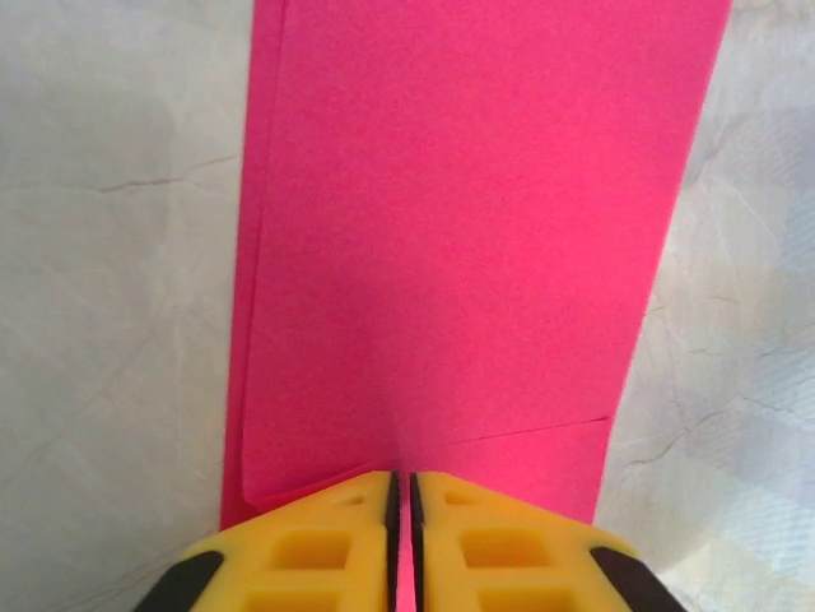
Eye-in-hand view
How far in front of the tool tip does the sheet at (471, 230) sit along the tool axis, ignoring sideways offset? Answer: 2.1 cm
To center the gripper on the sheet at (471, 230), go left or right? Answer: right
How far should the fingers shift up or down, in the wrist frame, to be in line with the sheet at (471, 230)? Answer: 4.5 cm up
